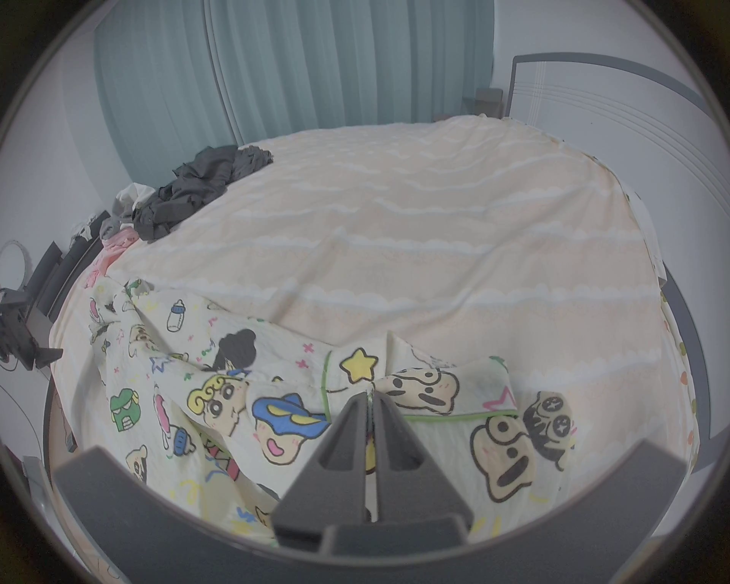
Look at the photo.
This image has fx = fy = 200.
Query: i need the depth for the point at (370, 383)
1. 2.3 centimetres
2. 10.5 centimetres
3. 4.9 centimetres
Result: 2
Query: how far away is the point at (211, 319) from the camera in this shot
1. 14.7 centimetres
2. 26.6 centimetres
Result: 1
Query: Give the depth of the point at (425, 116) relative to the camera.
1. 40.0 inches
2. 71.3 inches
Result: 1
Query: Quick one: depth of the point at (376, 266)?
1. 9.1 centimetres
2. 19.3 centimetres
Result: 2
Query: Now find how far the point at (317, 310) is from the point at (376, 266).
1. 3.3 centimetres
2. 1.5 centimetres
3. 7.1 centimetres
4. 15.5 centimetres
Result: 3
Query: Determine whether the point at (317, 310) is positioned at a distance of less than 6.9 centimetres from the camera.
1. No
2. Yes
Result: 1
